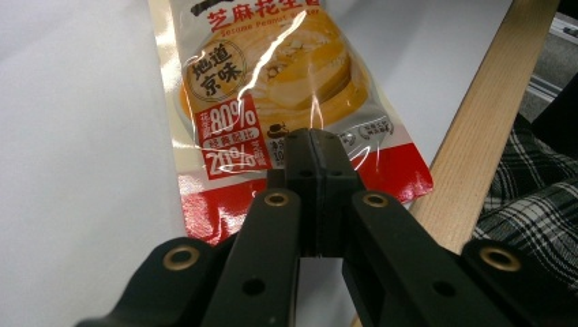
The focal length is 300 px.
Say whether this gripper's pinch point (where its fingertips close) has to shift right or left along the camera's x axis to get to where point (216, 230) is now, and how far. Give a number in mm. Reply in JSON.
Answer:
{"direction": "left", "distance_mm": 32}

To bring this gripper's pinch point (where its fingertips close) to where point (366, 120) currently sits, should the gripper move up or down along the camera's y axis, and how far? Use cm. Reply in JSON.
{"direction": "up", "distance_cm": 1.9}

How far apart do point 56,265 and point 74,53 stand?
0.304ft

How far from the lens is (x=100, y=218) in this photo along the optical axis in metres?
0.102

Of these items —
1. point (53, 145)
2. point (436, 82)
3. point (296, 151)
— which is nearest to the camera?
point (296, 151)

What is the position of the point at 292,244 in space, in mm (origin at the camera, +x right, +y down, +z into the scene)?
(1, 16, 60)

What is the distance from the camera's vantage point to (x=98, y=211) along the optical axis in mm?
103

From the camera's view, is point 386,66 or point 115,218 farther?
point 386,66

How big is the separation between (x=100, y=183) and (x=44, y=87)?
5.3 centimetres

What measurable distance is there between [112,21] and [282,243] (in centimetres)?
14.5

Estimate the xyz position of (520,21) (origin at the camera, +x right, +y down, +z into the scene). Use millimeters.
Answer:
(145, -90, 184)

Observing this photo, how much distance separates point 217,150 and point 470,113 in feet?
0.405

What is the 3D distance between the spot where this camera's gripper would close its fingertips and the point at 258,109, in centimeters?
3.2

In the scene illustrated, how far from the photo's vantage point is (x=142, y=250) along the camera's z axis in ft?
0.326

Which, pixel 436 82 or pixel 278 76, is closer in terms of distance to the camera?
pixel 278 76

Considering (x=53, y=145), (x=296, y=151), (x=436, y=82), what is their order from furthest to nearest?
(x=436, y=82)
(x=53, y=145)
(x=296, y=151)

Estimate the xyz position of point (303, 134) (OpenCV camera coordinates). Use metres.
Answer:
(0.005, -0.010, 0.099)

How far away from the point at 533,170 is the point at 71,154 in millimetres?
273

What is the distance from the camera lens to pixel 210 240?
9.0cm

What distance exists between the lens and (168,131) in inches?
4.70

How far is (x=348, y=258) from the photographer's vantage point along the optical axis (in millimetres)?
79

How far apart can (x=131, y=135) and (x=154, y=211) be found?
0.112 ft

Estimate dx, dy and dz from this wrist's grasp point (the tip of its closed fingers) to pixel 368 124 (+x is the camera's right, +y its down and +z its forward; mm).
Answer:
(21, -17, 4)

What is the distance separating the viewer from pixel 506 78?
161 mm

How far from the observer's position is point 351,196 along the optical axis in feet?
0.251

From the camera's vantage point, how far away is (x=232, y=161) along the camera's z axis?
0.108m
